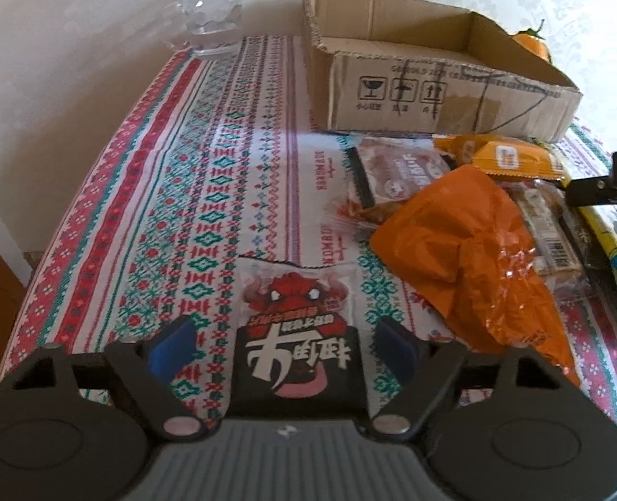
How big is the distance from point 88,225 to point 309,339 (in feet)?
0.528

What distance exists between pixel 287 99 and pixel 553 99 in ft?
0.803

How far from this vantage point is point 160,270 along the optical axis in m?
0.178

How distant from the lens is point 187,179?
0.746ft

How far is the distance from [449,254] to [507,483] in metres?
0.130

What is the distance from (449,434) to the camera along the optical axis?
2.23 inches

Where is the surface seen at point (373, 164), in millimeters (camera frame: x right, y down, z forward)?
(38, -49, 197)

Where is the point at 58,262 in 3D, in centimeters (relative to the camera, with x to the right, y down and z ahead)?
(-15.0, 0.9, 17.6)

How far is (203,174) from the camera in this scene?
0.232 meters

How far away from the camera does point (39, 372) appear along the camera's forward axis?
0.231ft

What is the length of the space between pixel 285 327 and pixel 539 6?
1.993 feet

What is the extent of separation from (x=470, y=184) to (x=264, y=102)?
0.206 m

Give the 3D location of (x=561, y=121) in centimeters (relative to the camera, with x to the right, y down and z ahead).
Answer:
(23.8, -11.6, 25.1)

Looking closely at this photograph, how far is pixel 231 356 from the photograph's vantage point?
0.493 ft

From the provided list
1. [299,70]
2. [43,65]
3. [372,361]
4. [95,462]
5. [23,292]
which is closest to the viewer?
[95,462]

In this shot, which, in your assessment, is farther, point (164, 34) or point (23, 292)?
point (23, 292)

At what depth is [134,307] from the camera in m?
0.162

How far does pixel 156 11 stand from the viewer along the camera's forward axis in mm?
372

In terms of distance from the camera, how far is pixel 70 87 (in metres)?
0.433

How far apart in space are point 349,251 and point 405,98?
132mm

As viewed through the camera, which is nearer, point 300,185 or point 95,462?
point 95,462

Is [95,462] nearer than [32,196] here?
Yes

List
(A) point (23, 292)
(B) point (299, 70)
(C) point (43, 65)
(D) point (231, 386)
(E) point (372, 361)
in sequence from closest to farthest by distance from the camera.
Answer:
1. (D) point (231, 386)
2. (E) point (372, 361)
3. (B) point (299, 70)
4. (C) point (43, 65)
5. (A) point (23, 292)
